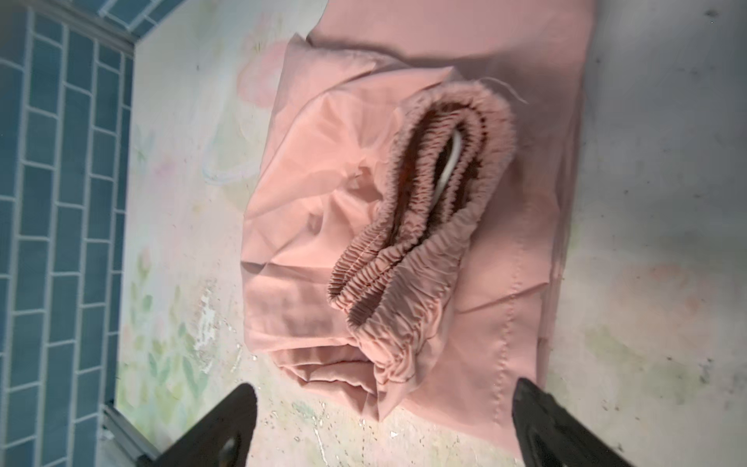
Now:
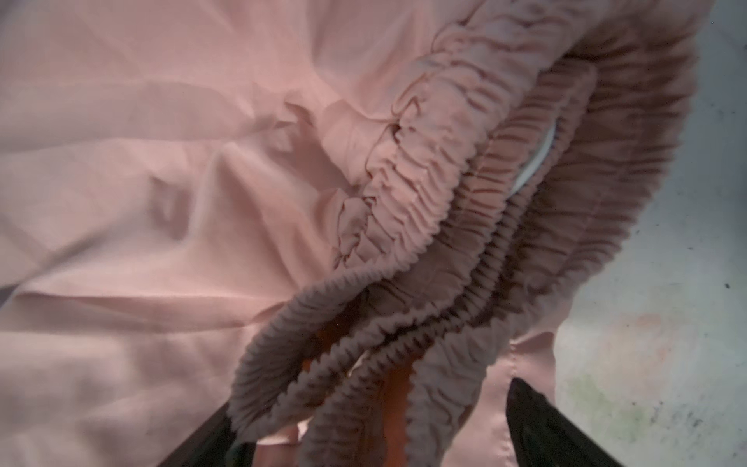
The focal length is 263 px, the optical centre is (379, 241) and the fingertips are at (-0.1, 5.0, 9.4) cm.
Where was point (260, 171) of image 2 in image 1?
[349, 197]
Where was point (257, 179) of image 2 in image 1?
[348, 201]
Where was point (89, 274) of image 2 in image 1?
[288, 255]
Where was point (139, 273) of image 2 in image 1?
[304, 254]
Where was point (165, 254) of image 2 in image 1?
[312, 242]
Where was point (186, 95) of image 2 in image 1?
[324, 171]
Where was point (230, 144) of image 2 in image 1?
[334, 191]
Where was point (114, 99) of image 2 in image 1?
[300, 180]
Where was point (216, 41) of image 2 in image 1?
[330, 149]
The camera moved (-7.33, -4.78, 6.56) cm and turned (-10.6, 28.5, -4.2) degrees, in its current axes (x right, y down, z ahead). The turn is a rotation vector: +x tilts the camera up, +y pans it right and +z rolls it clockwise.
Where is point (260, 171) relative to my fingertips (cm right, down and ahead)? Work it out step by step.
In image 1: (349, 197)
Lens distortion: small
Corrected for the turn = (349, 197) rotated by (10.6, -28.5, 4.2) degrees = (194, 119)
Shift in x = 194 - 260 = -66 px
Pixels from centre = 194 - 379 = -185 px
Depth = (focal length * move right - pixels from centre * move ahead) / shift = (263 * (-7.33) - (-185) * 6.56) / (-66) = (-1927.79 - (-1213.6)) / (-66) = -714.19 / (-66) = 10.8 cm
Right of the camera: about -5.0 cm
Down from the camera: about -2.7 cm
From the fingertips = (right, down, depth) - fingertips = (-5.0, -2.7, 10.8) - (-0.1, 5.0, 9.4) = (-4.9, -7.7, 1.4) cm
Would closing now pinch that exact spot? no
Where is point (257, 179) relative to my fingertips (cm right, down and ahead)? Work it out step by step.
In image 1: (348, 201)
Lens distortion: small
Corrected for the turn = (348, 201) rotated by (10.6, -28.5, 4.2) degrees = (193, 125)
Shift in x = 193 - 257 = -64 px
Pixels from centre = 193 - 379 = -186 px
Depth = (focal length * move right - pixels from centre * move ahead) / shift = (263 * (-7.33) - (-186) * 6.56) / (-64) = (-1927.79 - (-1220.16)) / (-64) = -707.63 / (-64) = 11.1 cm
Right of the camera = (x - centre x) * depth / focal length = (257 - 379) * 11.1 / 263 = -5.1 cm
Down from the camera = (y - centre y) * depth / focal length = (179 - 241) * 11.1 / 263 = -2.6 cm
From the fingertips = (right, down, depth) - fingertips = (-5.1, -2.6, 11.1) - (-0.1, 5.0, 9.4) = (-5.0, -7.6, 1.7) cm
Would closing now pinch that exact spot? no
